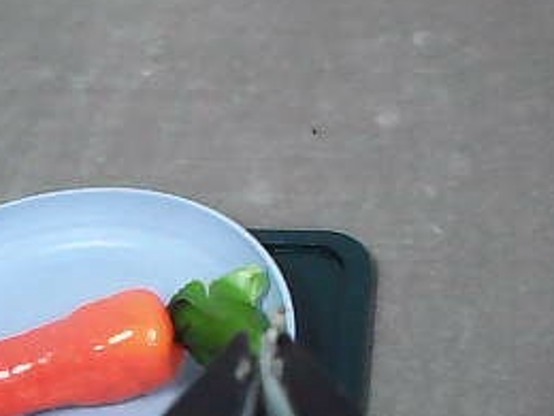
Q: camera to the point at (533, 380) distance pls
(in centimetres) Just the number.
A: 39.1
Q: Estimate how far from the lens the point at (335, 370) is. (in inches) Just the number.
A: 15.6
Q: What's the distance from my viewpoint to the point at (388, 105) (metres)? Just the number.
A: 0.536
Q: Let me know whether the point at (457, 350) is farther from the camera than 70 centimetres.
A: no
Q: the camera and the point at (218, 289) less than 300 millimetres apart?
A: no
